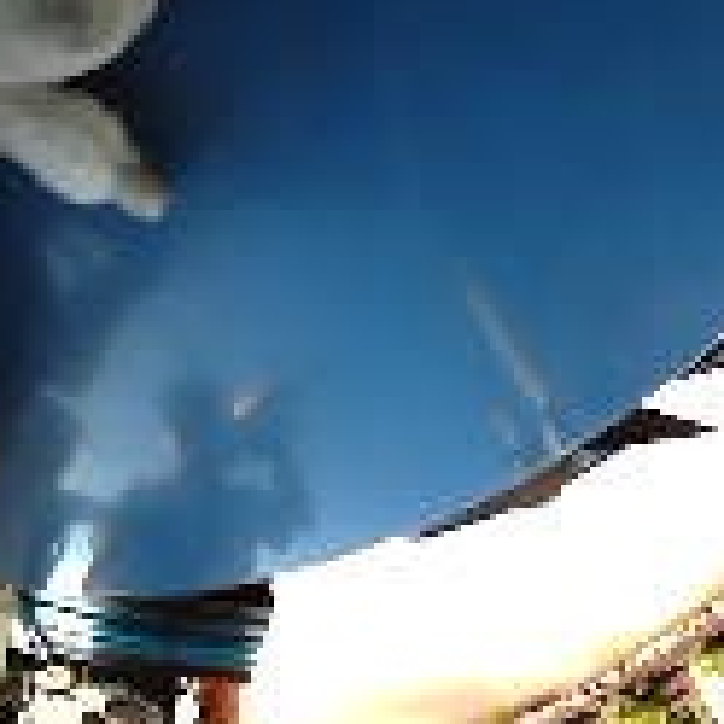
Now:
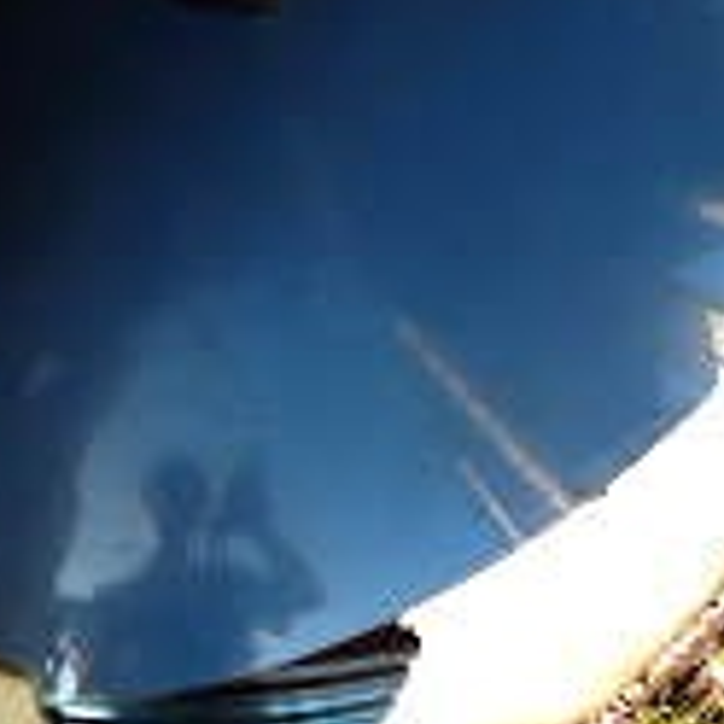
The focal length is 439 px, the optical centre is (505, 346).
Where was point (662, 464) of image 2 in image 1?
[674, 466]
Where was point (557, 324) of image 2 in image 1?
[274, 442]
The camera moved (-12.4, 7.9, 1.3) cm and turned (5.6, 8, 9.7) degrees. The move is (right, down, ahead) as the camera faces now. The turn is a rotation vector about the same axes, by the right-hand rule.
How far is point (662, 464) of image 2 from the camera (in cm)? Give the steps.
In image 1: (674, 466)
Lens distortion: too large to triangulate
Estimated depth ≈ 199.2 cm
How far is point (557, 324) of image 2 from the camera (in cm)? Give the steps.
In image 1: (274, 442)
Lens distortion: too large to triangulate
Estimated depth ≈ 13.5 cm
